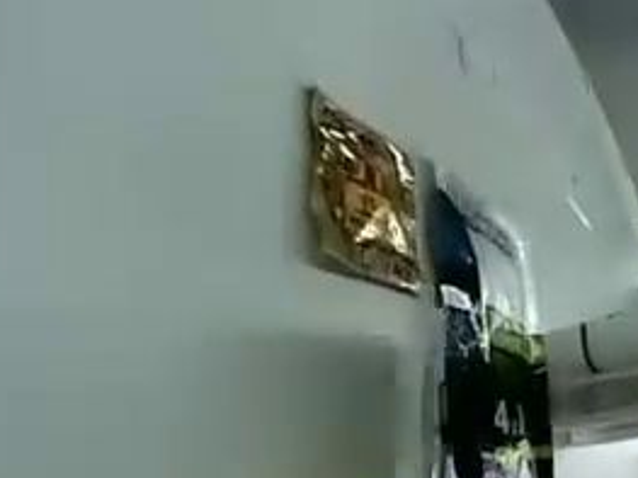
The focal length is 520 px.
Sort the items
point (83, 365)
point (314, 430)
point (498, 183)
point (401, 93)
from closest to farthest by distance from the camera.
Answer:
point (83, 365), point (314, 430), point (401, 93), point (498, 183)

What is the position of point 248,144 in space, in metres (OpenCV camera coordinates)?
(-0.020, -0.026, 0.141)

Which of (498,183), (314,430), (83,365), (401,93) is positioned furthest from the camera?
(498,183)

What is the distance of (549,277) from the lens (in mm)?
329

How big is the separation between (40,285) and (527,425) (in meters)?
0.214

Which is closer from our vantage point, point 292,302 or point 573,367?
point 292,302

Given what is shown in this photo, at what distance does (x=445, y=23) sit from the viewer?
299 millimetres

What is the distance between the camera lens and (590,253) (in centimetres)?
47.8

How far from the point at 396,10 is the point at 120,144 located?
0.186 meters

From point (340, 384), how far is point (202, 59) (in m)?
0.100

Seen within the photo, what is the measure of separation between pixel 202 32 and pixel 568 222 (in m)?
0.389

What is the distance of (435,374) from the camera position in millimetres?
178

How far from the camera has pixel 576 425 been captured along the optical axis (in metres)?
0.236

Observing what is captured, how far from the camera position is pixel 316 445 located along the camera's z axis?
129 mm

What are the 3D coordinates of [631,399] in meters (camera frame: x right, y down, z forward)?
(0.154, 0.081, 0.212)

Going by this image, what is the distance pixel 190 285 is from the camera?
0.115 m

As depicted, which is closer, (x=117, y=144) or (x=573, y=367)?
(x=117, y=144)

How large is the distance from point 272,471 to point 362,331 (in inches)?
2.23

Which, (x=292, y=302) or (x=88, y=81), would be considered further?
(x=292, y=302)

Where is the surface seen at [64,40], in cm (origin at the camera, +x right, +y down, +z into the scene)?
(-6.0, -4.5, 10.2)

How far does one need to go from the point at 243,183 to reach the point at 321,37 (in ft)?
0.258

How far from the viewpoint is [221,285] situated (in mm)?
122

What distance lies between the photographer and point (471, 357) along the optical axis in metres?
0.194
